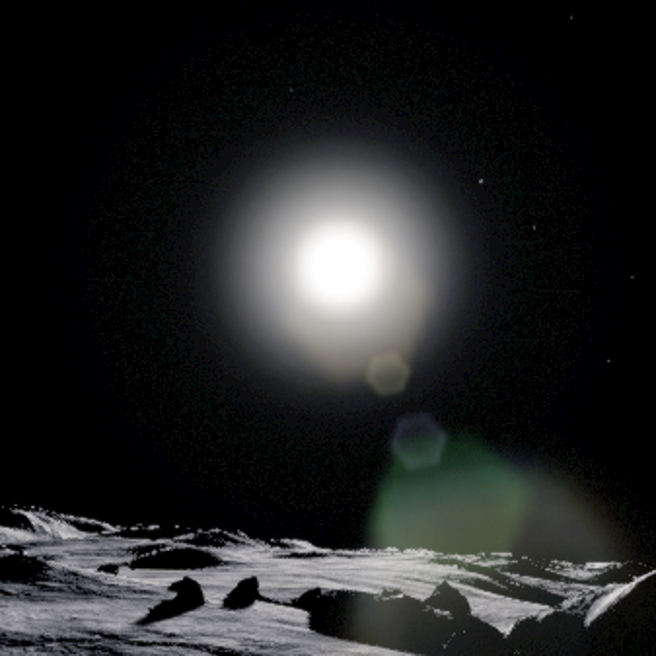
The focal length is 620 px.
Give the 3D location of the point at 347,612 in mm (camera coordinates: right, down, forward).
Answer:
(1095, 14904, 30431)

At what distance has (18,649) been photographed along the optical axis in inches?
772

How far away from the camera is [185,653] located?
1990 centimetres

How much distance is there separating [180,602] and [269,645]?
11.0 metres

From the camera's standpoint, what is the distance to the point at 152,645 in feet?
68.8

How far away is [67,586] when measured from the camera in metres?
34.5

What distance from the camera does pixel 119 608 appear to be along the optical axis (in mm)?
28326

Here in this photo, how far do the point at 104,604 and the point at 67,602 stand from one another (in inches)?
67.3

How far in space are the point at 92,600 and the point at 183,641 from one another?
1068 centimetres

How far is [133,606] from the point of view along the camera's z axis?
29100mm

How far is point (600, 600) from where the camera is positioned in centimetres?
2704

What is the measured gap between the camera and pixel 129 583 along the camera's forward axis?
129 feet

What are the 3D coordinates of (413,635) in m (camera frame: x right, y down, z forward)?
(4.24, 15.28, 28.39)

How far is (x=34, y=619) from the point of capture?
2479cm

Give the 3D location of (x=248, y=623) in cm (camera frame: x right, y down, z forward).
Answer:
(-337, 1315, 2622)
